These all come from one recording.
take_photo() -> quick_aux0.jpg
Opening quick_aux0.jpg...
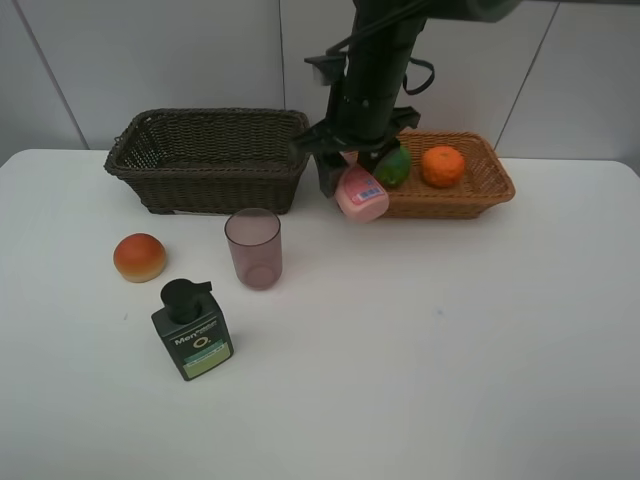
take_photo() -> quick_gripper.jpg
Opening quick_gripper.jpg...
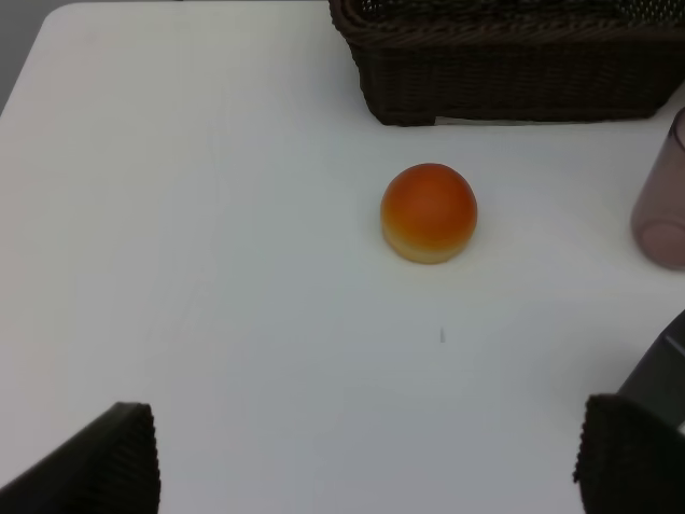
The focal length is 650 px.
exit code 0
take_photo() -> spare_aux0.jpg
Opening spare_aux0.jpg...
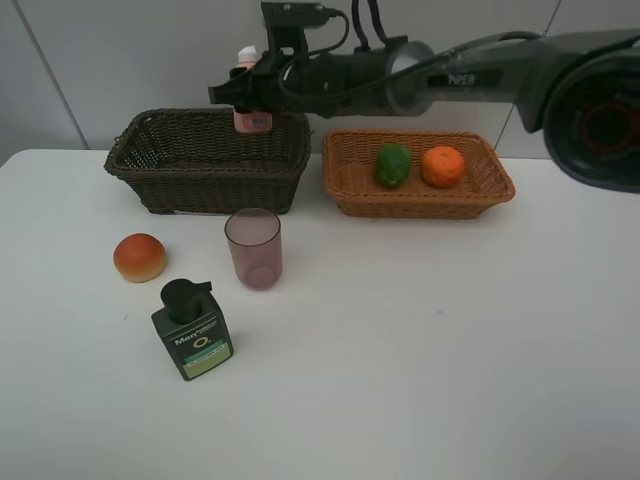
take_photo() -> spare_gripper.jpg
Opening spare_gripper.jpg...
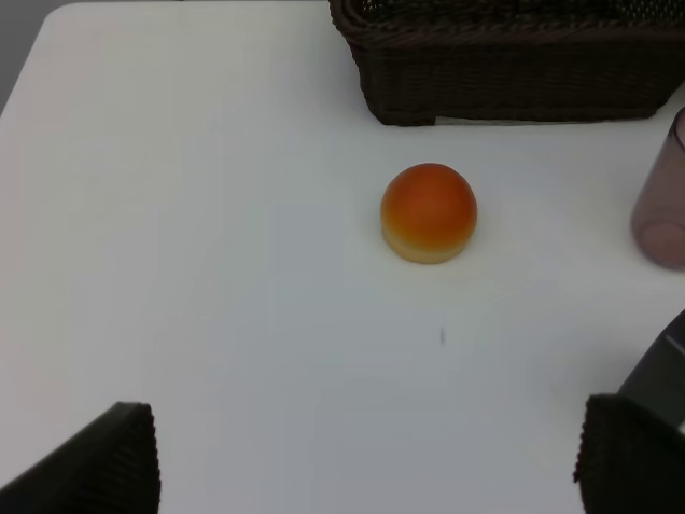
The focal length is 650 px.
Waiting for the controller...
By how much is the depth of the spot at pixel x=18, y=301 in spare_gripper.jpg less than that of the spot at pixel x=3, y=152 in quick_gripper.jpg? 7.6 cm
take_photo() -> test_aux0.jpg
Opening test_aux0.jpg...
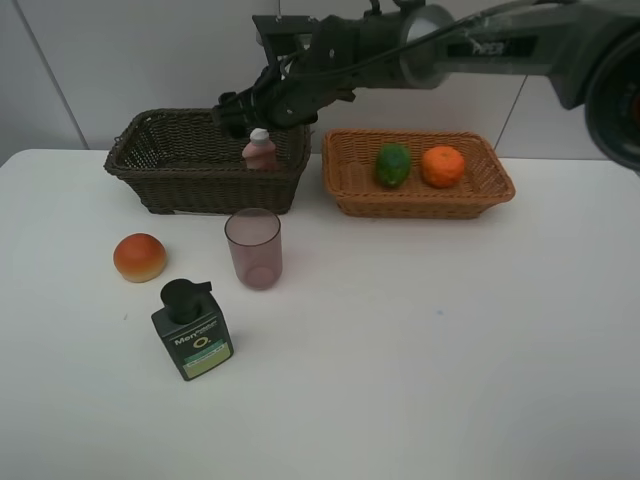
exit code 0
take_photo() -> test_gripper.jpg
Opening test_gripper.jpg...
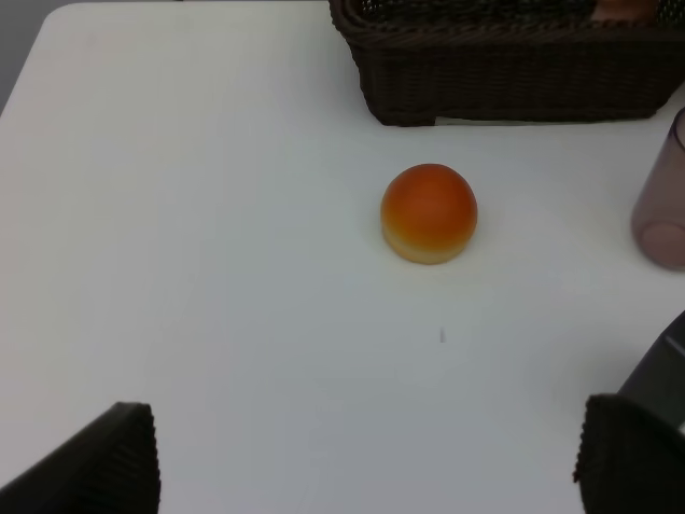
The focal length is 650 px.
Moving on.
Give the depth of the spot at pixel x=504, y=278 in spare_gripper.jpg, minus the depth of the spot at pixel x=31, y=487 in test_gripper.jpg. 35.5 cm
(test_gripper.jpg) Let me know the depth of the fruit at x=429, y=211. 42.3 cm
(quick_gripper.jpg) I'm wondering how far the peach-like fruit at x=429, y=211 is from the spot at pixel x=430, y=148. 11.0 cm
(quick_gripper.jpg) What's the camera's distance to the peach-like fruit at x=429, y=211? 42.3 cm
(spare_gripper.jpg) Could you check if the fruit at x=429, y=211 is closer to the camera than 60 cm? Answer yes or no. Yes
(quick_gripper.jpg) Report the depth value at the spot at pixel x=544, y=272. 44.8 cm
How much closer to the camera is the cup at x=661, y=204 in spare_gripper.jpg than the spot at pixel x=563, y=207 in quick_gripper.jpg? 7.0 cm
